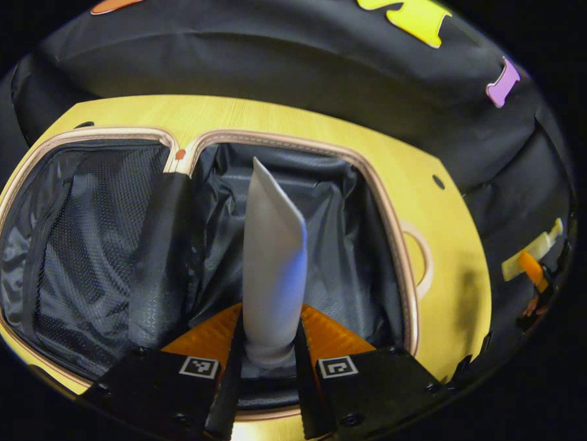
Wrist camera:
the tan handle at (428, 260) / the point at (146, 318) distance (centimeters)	40.9
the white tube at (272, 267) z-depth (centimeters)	8.5
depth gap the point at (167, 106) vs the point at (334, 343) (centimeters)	20.1
